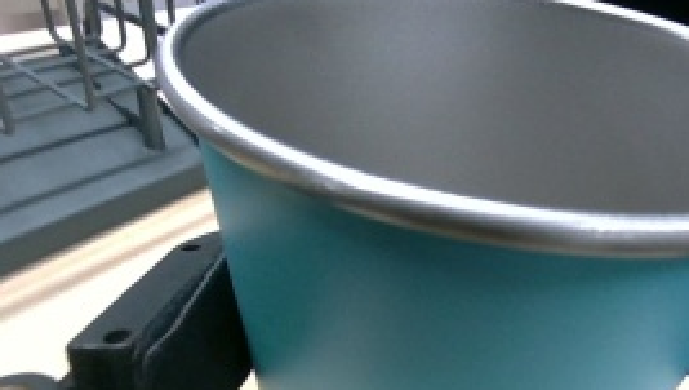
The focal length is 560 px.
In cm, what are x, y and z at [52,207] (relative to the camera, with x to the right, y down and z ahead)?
(-10.4, 0.5, 21.7)

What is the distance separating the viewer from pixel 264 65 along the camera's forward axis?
0.289 ft

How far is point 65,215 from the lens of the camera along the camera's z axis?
0.709 feet

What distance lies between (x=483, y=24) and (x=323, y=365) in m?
0.070

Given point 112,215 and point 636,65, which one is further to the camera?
point 112,215

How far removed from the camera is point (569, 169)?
0.097m

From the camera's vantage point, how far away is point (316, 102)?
0.312 feet

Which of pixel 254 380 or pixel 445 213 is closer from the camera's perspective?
pixel 445 213

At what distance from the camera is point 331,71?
0.315ft

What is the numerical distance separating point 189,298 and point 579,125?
70 millimetres

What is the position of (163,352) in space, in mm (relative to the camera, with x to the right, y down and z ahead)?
(-22, 19, 71)

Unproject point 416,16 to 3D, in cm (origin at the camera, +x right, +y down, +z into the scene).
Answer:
(1.3, -3.2, 10.0)

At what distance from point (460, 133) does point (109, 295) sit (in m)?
0.145

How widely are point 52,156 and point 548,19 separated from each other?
0.201m

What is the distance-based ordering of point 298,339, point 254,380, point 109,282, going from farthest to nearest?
point 109,282 → point 254,380 → point 298,339

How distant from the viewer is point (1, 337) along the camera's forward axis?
183mm

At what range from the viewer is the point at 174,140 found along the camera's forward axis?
25.6 cm

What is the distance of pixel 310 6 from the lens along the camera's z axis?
9.3 cm

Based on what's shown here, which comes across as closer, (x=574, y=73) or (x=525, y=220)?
(x=525, y=220)

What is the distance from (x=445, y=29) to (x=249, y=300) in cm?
6.1

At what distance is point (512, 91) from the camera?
10.3 cm

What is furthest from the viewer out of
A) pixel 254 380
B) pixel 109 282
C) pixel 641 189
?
pixel 109 282

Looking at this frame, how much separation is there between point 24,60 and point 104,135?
0.048 m
